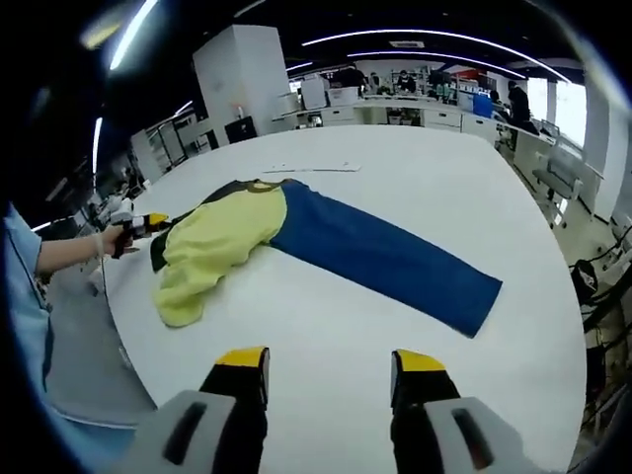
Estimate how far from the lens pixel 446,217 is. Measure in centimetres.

28.2 cm

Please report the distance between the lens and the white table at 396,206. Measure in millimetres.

324 mm

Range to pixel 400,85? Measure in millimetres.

3922 mm

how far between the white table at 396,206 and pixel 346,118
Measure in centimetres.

217.9 cm

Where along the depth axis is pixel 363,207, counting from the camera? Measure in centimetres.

33.6 cm

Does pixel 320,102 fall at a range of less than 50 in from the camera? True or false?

False

